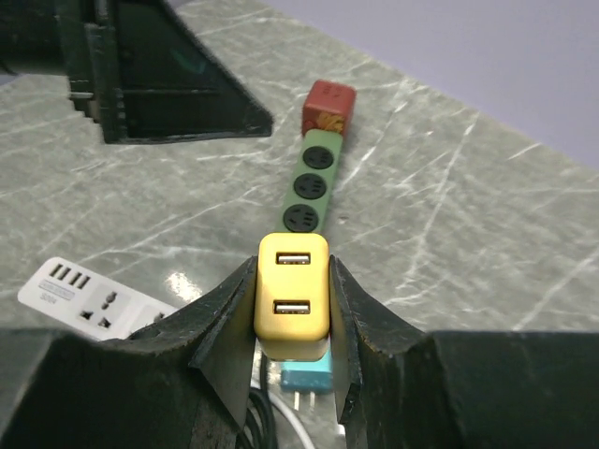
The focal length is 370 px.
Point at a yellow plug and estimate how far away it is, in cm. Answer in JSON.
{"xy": [292, 312], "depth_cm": 12.3}
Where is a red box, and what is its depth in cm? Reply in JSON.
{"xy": [328, 111], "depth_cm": 43.5}
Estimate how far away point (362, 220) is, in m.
0.42
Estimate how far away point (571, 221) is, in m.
0.43
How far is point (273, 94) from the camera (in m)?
0.53
